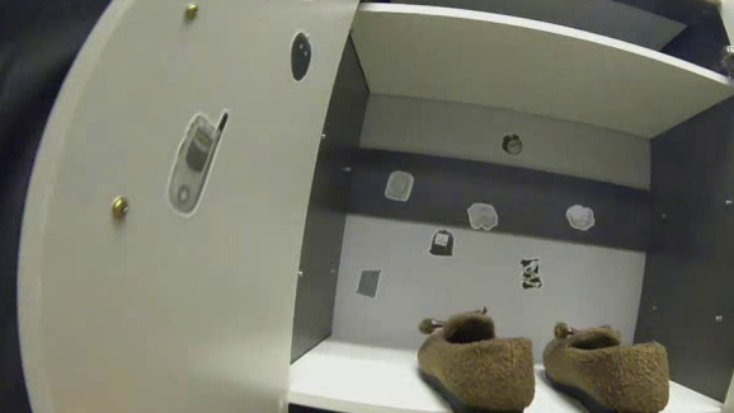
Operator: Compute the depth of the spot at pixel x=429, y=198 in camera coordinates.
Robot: Its depth is about 62.8 cm.
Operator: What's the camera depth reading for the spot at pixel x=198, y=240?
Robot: Somewhere near 19.3 cm.
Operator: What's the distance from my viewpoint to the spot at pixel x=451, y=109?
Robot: The spot at pixel x=451, y=109 sits about 64.0 cm away.
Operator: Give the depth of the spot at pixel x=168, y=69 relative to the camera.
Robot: It's 14.6 cm away.
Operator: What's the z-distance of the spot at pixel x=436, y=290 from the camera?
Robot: 61.0 cm.
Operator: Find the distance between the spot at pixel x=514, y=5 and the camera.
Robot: 56.5 cm or so.
